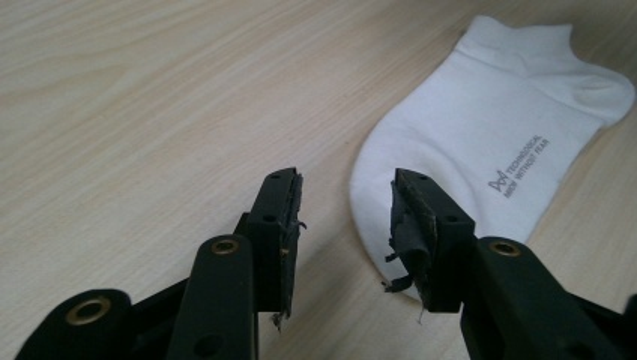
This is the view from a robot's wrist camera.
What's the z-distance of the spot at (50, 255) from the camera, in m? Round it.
0.12
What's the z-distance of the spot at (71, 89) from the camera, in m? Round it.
0.15
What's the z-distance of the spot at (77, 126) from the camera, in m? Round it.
0.14
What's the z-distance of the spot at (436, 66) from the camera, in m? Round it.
0.18
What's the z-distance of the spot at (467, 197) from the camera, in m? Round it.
0.14
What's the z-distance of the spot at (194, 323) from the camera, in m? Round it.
0.05
